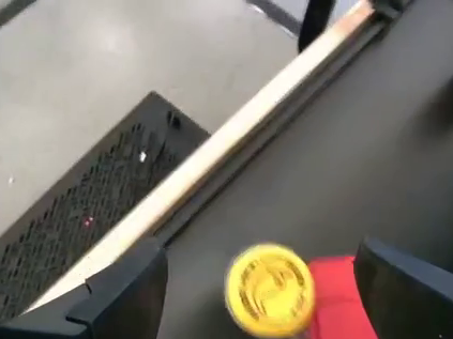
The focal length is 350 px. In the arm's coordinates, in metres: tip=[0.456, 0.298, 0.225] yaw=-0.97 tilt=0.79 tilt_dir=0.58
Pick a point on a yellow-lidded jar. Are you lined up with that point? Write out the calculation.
Yellow-lidded jar: pixel (269, 279)
Spot straight below the gripper: (244, 298)
Error right in the image: about 0.013 m
Error up in the image: about 0.010 m
Image right, in the arm's axes = (cos(yaw), sin(yaw)) = (cos(-0.97), sin(-0.97)) = (0.565, -0.825)
Image up, in the arm's axes = (-sin(yaw), cos(yaw)) = (0.825, 0.565)
Move = error right * image right + error up * image up = 0.013 * (0.565, -0.825) + 0.010 * (0.825, 0.565) = (0.016, -0.005) m
Target = tip + move = (0.456, 0.298) + (0.016, -0.005) = (0.472, 0.293) m
Distance to move = sqrt(0.016^2 + (-0.005)^2) = 0.017 m
Lined up (within 0.02 m)? 0.017 < 0.02, so yes
